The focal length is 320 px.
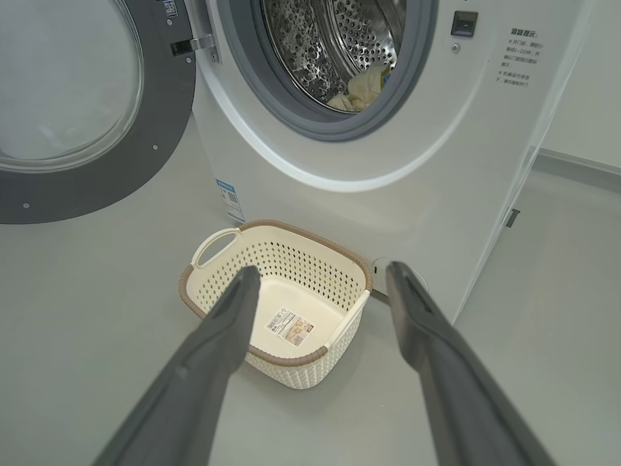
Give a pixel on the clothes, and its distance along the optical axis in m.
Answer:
(364, 88), 0.668 m

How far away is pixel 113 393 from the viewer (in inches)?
21.61

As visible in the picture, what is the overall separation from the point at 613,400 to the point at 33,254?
4.186ft

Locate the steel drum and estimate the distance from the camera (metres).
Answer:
[325, 46], 0.660 metres

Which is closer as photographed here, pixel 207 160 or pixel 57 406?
pixel 57 406

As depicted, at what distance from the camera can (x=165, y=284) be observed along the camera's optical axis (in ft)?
2.383

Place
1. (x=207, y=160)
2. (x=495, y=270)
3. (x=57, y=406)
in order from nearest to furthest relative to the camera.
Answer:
1. (x=57, y=406)
2. (x=495, y=270)
3. (x=207, y=160)

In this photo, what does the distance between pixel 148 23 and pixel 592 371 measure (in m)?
0.875

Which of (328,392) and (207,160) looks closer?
(328,392)

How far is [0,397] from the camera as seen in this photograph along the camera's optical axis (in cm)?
56.0

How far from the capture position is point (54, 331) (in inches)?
25.89

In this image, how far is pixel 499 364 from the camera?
20.72 inches

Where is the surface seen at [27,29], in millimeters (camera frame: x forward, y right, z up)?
(372, -334, 240)

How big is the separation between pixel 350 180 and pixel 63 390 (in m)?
0.613

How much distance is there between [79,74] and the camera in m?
0.428

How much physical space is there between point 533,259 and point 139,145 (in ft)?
2.666

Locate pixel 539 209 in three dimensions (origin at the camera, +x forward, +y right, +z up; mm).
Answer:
(812, 603, 62)

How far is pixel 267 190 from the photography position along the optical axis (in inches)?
26.03

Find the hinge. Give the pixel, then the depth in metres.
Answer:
[195,46], 0.510 metres

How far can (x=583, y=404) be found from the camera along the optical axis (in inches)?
18.37
